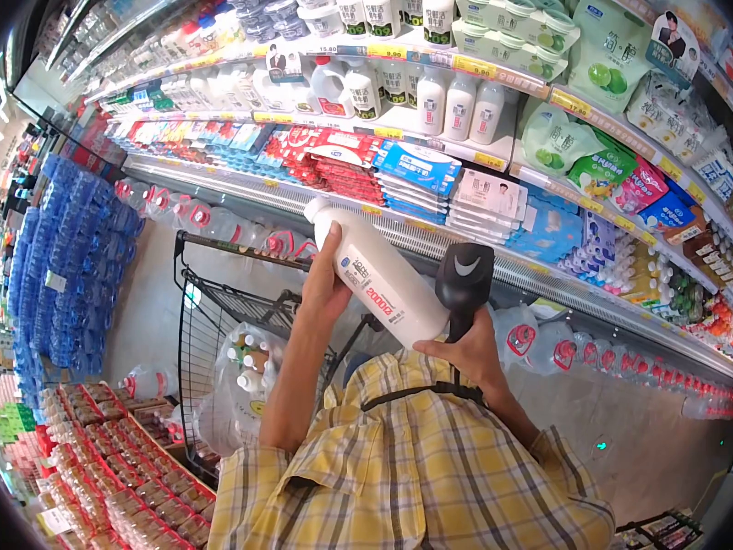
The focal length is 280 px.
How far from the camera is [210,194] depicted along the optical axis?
1.410 metres

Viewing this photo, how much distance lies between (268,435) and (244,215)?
1397mm

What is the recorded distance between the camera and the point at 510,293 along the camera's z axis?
103.9 cm

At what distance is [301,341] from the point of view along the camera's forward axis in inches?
14.55

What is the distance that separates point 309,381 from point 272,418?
84 millimetres

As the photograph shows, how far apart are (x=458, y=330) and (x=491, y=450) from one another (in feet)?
0.526

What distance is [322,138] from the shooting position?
840 millimetres

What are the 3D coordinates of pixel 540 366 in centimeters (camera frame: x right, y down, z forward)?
(75.5, 40.6, 101.2)

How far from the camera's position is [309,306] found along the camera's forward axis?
36.7 cm

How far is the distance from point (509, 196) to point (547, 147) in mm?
220

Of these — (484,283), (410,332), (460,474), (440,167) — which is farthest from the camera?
(440,167)

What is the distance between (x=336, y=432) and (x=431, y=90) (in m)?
0.724

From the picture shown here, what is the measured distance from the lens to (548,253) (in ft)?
2.946

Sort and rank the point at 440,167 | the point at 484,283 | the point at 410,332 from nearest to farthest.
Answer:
the point at 484,283
the point at 410,332
the point at 440,167

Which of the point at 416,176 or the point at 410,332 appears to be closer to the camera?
the point at 410,332

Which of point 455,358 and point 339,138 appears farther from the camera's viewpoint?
point 339,138

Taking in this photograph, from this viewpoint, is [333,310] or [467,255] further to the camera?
[333,310]

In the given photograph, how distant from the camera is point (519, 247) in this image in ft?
3.080

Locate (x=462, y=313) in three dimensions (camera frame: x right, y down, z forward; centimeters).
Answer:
(11.9, 4.8, 33.2)

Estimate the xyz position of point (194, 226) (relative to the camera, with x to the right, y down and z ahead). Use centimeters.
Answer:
(-89.0, -24.1, 124.3)

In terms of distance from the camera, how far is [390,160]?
2.621ft

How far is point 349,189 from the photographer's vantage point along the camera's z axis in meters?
1.065

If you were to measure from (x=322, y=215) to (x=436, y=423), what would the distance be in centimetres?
31.9
